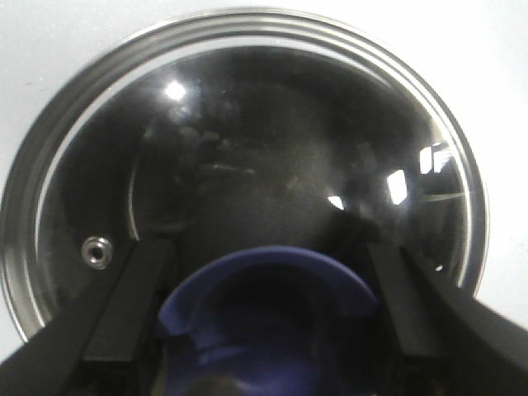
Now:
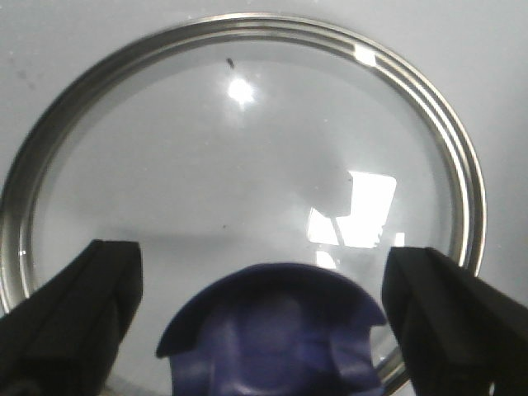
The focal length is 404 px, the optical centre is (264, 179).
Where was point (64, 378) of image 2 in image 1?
on the gripper
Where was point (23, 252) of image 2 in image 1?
out of view
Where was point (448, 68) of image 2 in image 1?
out of view
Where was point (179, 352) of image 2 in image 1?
on the gripper
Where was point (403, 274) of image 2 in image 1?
on the gripper
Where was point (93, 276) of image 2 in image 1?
on the gripper
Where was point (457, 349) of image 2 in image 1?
on the gripper
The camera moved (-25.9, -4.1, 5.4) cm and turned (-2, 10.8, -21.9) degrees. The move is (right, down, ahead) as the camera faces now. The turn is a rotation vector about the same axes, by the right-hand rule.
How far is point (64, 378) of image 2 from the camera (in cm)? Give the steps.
In image 1: it moves with the camera, so can't triangulate
Estimated depth: about 6.6 cm
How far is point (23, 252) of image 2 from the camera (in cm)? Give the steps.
In image 1: out of view, so can't triangulate
Estimated depth: about 13.8 cm
